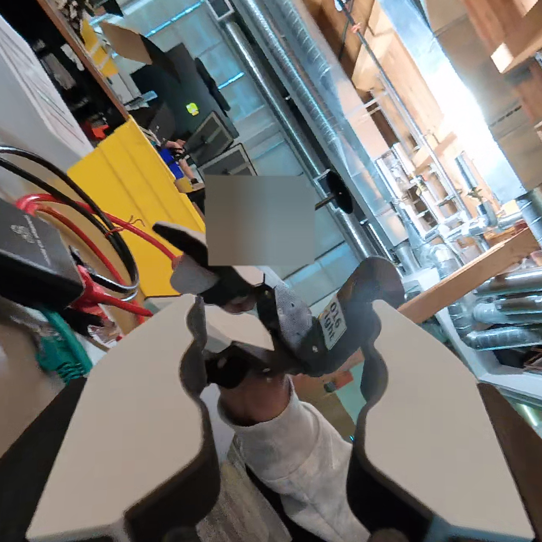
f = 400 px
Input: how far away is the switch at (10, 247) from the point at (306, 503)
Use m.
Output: 0.355 metres.
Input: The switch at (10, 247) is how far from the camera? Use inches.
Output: 7.6 inches.
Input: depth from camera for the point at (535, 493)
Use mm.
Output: 59 millimetres.
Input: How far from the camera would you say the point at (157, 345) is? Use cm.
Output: 10.1 centimetres.
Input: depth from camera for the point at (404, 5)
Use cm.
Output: 281.5 centimetres.
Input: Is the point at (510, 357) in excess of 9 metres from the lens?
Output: No.
